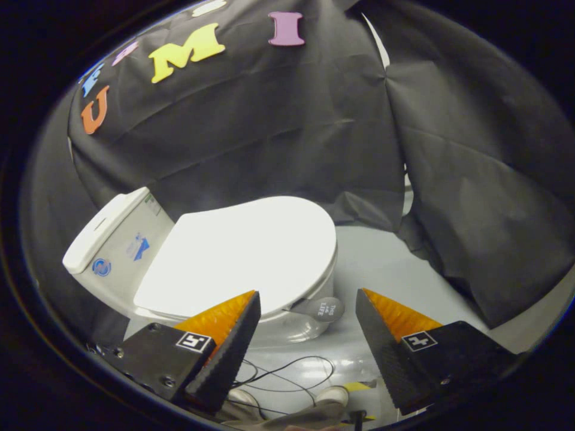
> how far away is the pale grey floor located at (377, 257) from the black cloth wall located at (281, 131)
A rough figure will do.
Around 821 millimetres
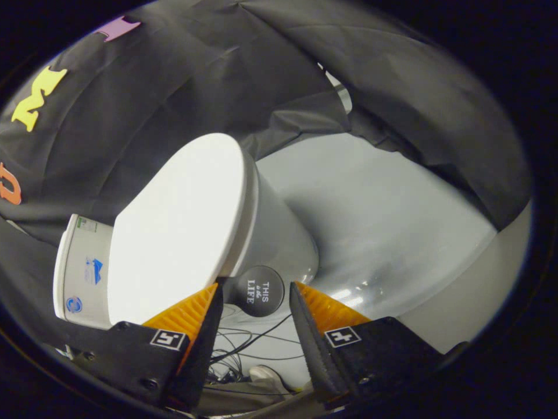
> how far away is the surface at (290, 129) from the surface at (128, 203)
A rough figure will do.
Around 1049 millimetres
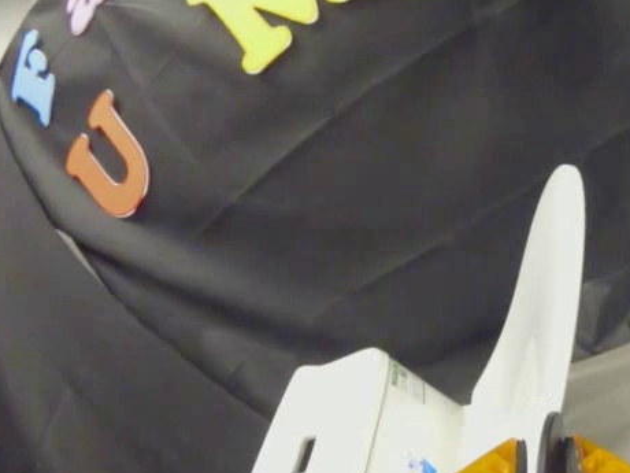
> how far away is the surface at (273, 432) from the surface at (586, 0)
A rough figure will do.
Around 969 millimetres
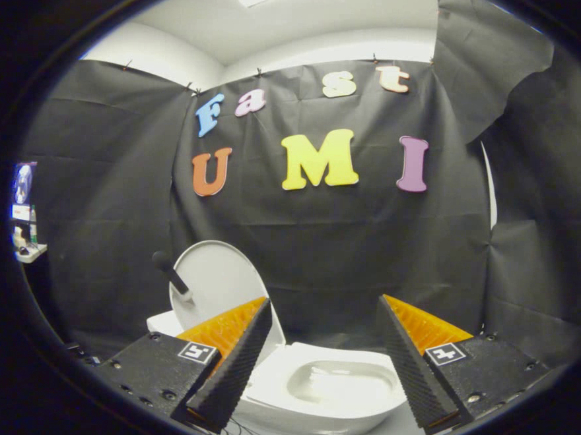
> how far away is the black cloth wall located at (330, 254) from the surface at (298, 288)
A rough figure will do.
Around 290 millimetres
